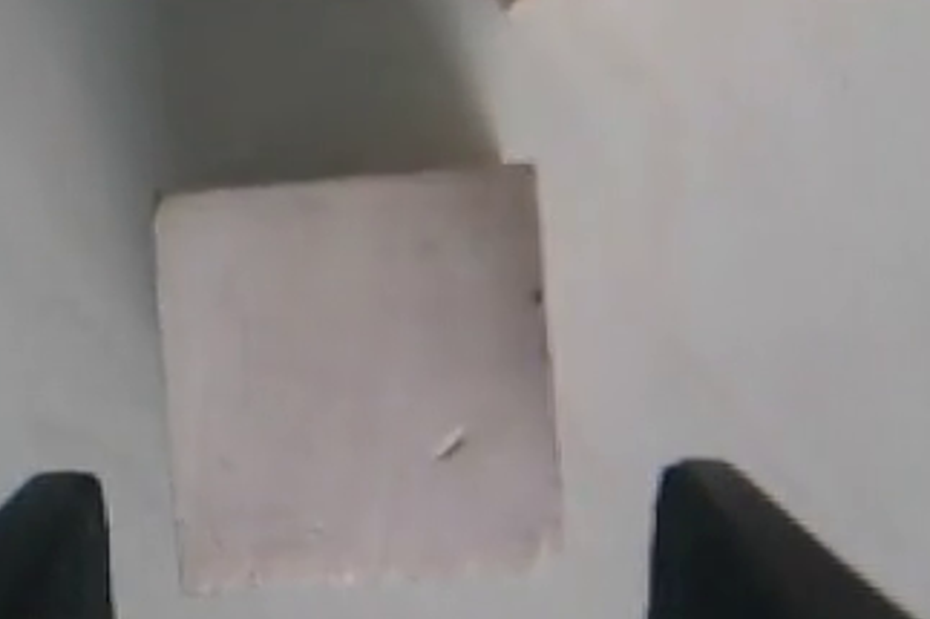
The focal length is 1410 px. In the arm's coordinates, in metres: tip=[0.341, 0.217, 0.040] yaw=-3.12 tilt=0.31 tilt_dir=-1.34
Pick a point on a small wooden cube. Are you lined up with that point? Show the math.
Small wooden cube: at (361, 378)
Going straight down, the gripper lands at: (389, 505)
Offset right in the picture ~ -0.004 m
Offset up in the picture ~ 0.013 m
Picture right, in the arm's axes = (cos(yaw), sin(yaw)) = (cos(-3.12), sin(-3.12)) = (-1.000, -0.022)
Picture up, in the arm's axes = (-sin(yaw), cos(yaw)) = (0.022, -1.000)
Move = offset right * picture right + offset up * picture up = -0.004 * (-1.000, -0.022) + 0.013 * (0.022, -1.000) = (0.004, -0.013) m
Goal = tip + move = (0.341, 0.217) + (0.004, -0.013) = (0.345, 0.204) m
Length of the move = sqrt(0.004**2 + (-0.013)**2) = 0.014 m
Lined up (within 0.02 m)? 0.014 < 0.02, so yes
